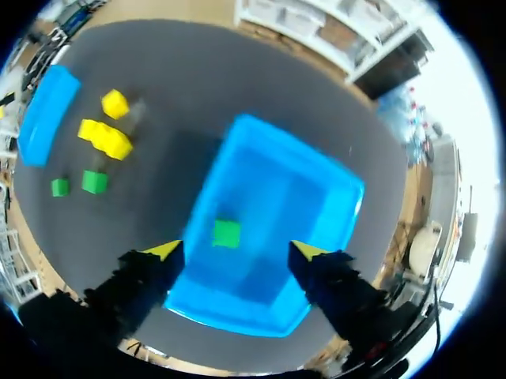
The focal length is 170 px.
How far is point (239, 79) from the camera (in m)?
0.22
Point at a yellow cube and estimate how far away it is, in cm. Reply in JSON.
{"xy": [115, 104], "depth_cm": 17.9}
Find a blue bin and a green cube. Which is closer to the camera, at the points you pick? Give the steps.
Blue bin: pixel (269, 183), depth ≈ 22.1 cm
Green cube: pixel (227, 230), depth ≈ 18.5 cm
Depths: 18.5 < 22.1
Answer: green cube
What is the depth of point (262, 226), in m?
0.22
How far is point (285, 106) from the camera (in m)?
0.23
